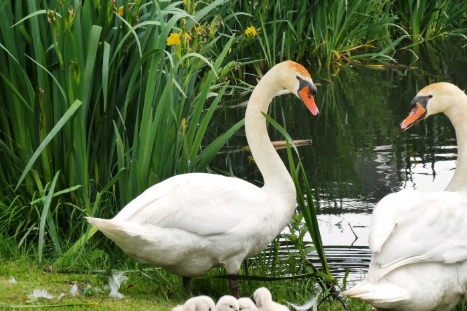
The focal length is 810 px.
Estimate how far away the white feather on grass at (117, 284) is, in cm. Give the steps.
Edges: (120, 271), (114, 298)
Physical size ≈ 17.0 cm
Size in pixels = √((120 − 114)² + (298 − 271)²) = 28 px
Depth = focal length × physical size / size in pixels = 810 × 17.0 / 28 = 491.8 cm
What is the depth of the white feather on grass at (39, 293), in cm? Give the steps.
Edges: (29, 295), (53, 297)
Physical size ≈ 13.6 cm
Size in pixels = √((53 − 29)² + (297 − 295)²) = 24 px
Depth = focal length × physical size / size in pixels = 810 × 13.6 / 24 = 459.0 cm
